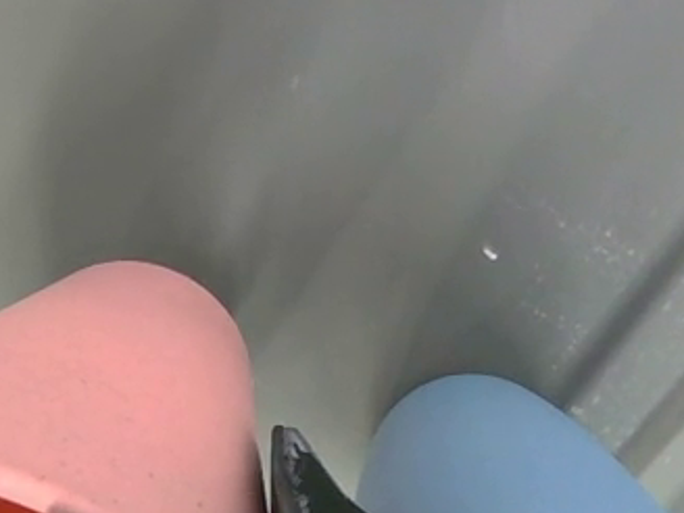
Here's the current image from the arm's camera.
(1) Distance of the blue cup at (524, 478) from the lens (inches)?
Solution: Maybe 6.1in.
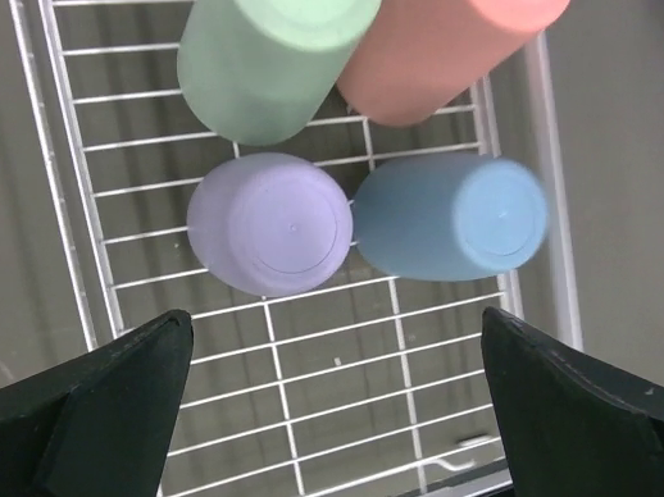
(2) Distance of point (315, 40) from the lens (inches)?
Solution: Maybe 7.0in.
